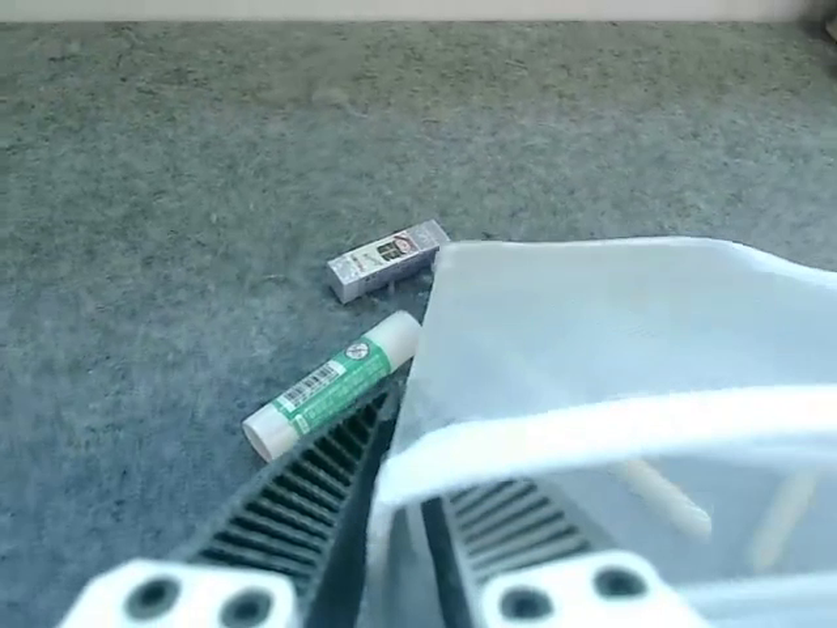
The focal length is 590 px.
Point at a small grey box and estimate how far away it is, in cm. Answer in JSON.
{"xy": [389, 259], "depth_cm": 27.2}
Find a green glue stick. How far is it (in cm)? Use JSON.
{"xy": [335, 383], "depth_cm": 23.0}
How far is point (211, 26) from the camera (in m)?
0.38
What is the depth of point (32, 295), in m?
0.25
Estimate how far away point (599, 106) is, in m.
0.40
